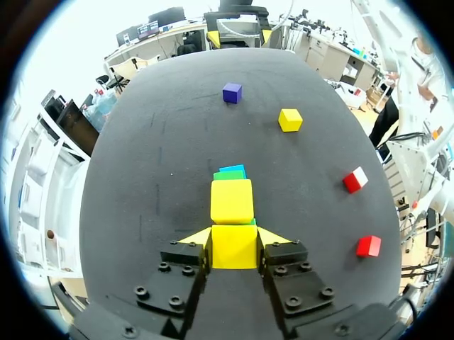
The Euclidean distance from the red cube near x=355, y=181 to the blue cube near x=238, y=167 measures 7 inches.
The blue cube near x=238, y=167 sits 7 inches from the camera.
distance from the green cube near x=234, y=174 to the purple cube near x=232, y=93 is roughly 8 inches
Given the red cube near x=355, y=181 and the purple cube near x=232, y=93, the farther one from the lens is the purple cube.
